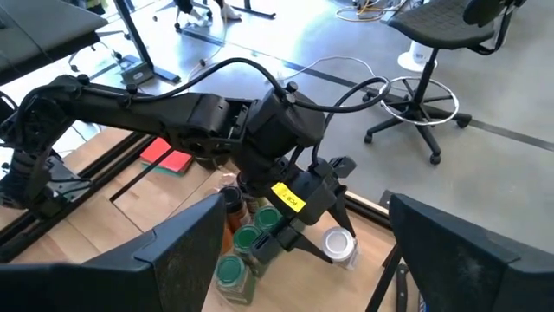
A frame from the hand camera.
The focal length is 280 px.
the white lid at (339, 243) camera depth (inches):
15.4
sideways and up-down TCP shift to the white lid at (339, 243) (inches; positive means left and down):
-2.7, 7.7
vertical error from the gripper axis to the green lid at (229, 271), wrist view (inches; count down as positive):
9.1
the green lid at (229, 271) ahead of fingertips along the gripper's axis (inches):
8.4
the green lid at (229, 271) left-right relation to gripper:
left
